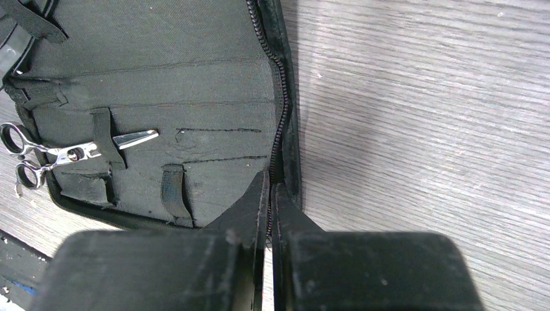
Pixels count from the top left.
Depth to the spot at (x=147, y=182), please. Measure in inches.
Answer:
7.4 inches
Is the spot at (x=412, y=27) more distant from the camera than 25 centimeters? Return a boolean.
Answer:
False
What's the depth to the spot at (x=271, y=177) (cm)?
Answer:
14.8 centimeters
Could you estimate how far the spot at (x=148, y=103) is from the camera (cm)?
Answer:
16.6 centimeters
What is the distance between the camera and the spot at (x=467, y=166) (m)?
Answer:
0.121 meters
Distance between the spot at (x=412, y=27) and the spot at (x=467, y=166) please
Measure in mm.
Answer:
64 millimeters
